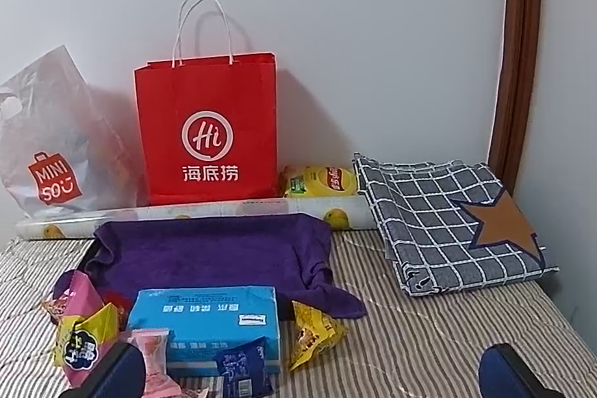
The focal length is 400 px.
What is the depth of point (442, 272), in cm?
51.5
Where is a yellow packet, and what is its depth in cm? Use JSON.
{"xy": [317, 330], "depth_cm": 38.7}
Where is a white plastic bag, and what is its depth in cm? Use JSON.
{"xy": [58, 154], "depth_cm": 56.0}
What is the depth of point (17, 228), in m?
0.585
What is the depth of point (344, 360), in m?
0.416
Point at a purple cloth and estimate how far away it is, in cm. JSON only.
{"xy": [281, 251], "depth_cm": 58.9}
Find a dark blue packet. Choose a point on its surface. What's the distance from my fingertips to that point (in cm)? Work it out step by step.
Where the fingertips would meet: at (317, 342), depth ≈ 12.9 cm
Dark blue packet: at (241, 365), depth ≈ 34.5 cm
Ahead = object depth - fingertip depth = 34.5 - 12.9 = 21.6 cm
Right of the fingertips ≈ -6.6 cm
Down from the fingertips ≈ 8.4 cm
Total distance = sqrt(ahead^2 + right^2 + down^2) = sqrt(21.6^2 + (-6.6)^2 + 8.4^2) = 24.1 cm
